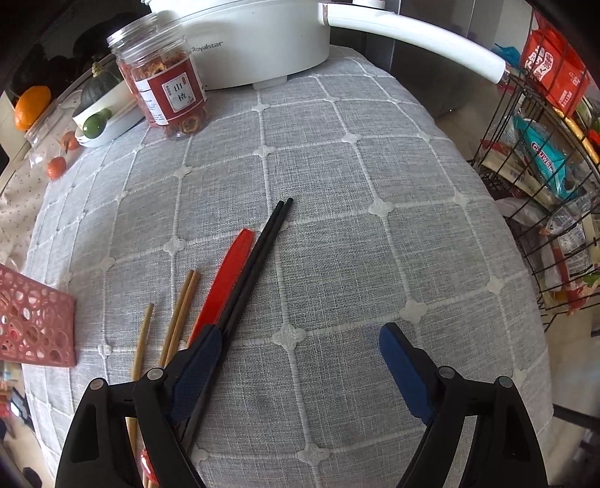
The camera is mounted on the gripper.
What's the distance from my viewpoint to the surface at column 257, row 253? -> Roughly 0.135 m from the viewpoint.
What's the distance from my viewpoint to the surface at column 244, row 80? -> Roughly 0.190 m from the viewpoint.
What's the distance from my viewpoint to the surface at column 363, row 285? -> Roughly 0.127 m from the viewpoint.
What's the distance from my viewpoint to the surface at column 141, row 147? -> Roughly 0.189 m from the viewpoint.
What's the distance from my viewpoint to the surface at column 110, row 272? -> Roughly 0.139 m from the viewpoint.
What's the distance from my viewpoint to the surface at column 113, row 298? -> Roughly 0.131 m from the viewpoint.
